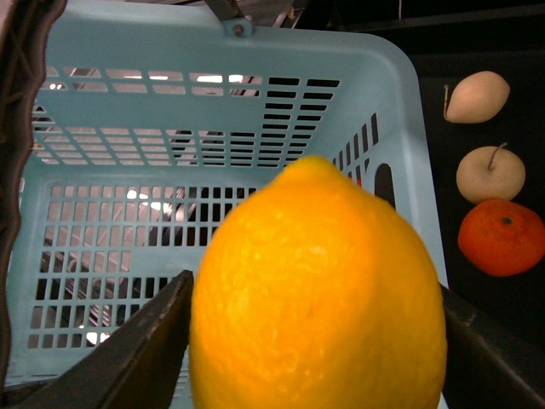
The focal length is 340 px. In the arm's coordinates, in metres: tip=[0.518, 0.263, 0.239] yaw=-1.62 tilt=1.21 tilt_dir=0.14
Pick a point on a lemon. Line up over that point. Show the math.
Lemon: at (319, 290)
Where the gripper would land: (299, 284)
Error right in the image: about 0.015 m
Error up in the image: about -0.016 m
Image right, in the arm's axes = (cos(yaw), sin(yaw)) = (cos(-1.62), sin(-1.62)) = (-0.049, -0.999)
Image up, in the arm's axes = (-sin(yaw), cos(yaw)) = (0.999, -0.049)
Move = error right * image right + error up * image up = 0.015 * (-0.049, -0.999) + (-0.016) * (0.999, -0.049) = (-0.017, -0.014) m
New position = tip + move = (0.518, 0.263) + (-0.017, -0.014) = (0.501, 0.249) m
Distance to move = sqrt((-0.017)^2 + (-0.014)^2) = 0.022 m
Already lined up (within 0.02 m)? 0.022 >= 0.02, so no
